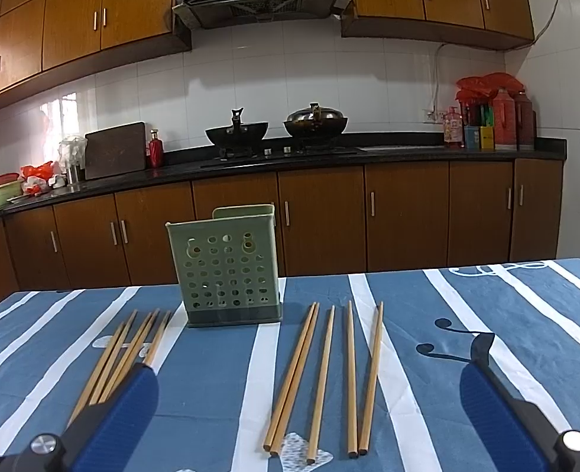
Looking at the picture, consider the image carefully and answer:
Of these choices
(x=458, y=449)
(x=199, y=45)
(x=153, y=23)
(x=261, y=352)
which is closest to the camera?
(x=458, y=449)

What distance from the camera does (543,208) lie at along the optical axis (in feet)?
5.362

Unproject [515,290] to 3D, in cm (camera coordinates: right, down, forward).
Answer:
(35.5, 8.0, 49.0)

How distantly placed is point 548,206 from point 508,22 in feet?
3.629

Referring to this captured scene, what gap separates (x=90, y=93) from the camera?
1963mm

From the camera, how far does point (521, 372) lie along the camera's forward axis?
0.988ft

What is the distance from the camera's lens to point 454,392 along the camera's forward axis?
294 mm

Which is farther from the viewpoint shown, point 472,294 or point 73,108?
point 73,108

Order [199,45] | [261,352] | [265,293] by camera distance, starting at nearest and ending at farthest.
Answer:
[261,352], [265,293], [199,45]

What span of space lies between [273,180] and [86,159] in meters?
1.302

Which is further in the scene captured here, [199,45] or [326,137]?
[199,45]

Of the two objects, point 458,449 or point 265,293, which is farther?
point 265,293

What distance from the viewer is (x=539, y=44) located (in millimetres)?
1572

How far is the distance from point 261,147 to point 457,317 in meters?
1.574

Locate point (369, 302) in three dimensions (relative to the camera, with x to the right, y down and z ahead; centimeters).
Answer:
(11.3, 9.4, 50.3)

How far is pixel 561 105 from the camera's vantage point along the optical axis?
1.514m

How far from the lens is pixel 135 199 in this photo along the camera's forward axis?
156.3 centimetres

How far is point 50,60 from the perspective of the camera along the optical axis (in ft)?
5.081

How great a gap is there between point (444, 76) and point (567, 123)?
83.3 centimetres

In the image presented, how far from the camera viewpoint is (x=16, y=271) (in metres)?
1.626

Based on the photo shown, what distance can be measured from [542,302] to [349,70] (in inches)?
74.60

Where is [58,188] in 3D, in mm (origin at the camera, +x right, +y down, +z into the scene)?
(-1432, -322, 1912)

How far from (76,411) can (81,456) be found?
0.316 m
